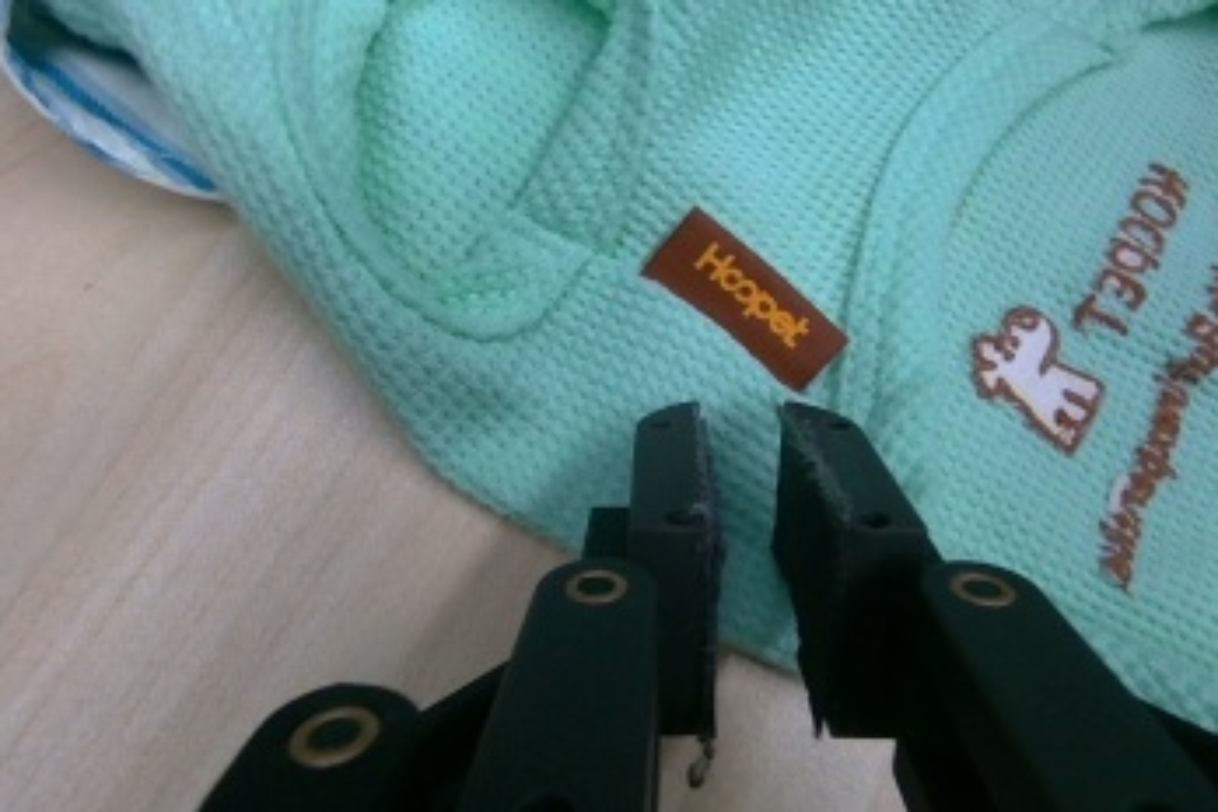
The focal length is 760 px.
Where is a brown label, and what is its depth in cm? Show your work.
Position in the image: (705, 264)
Edge pixels: (670, 240), (823, 362)
Size in the image = √((823 - 670)² + (362 - 240)²) = 196 px
Actual size ≈ 2.6 cm
Depth = focal length · actual size / size in the image = 760 · 2.6 / 196 = 10.1 cm
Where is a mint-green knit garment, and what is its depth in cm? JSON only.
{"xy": [1079, 190], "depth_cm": 13.2}
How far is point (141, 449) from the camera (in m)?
0.105
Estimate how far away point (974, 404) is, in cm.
10.9
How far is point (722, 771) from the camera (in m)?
0.106
